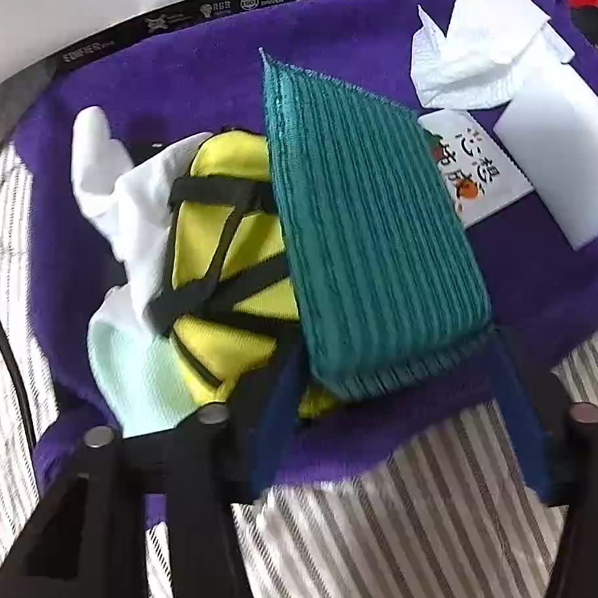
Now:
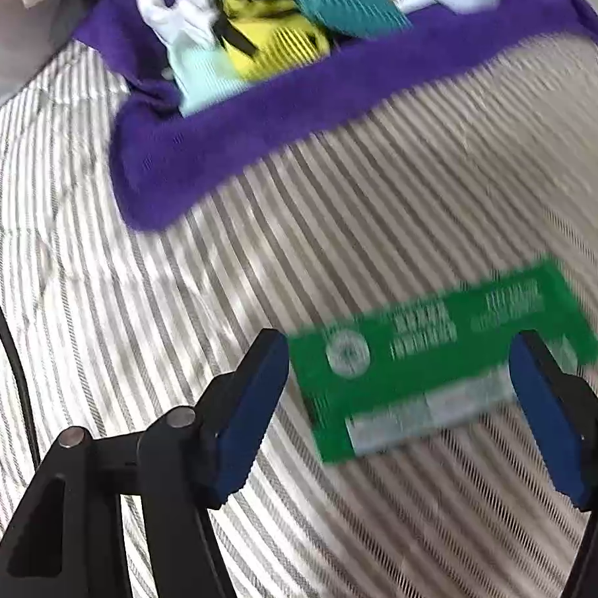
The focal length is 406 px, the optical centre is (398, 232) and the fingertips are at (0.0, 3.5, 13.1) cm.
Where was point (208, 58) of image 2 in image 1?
[149, 364]
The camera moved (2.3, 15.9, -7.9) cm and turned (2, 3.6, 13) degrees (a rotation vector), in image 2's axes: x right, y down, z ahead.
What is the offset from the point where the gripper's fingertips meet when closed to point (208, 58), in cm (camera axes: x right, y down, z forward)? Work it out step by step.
In image 1: (149, 364)
Lens distortion: too large to triangulate
Depth by eye ≈ 18.5 cm
Right of the camera ≈ -10.1 cm
Down from the camera ≈ -9.3 cm
From the fingertips = (right, down, depth) − fingertips = (-10.1, -9.3, 18.5) − (0.0, 3.5, 13.1) = (-10.1, -12.8, 5.4) cm
Between the fingers? no
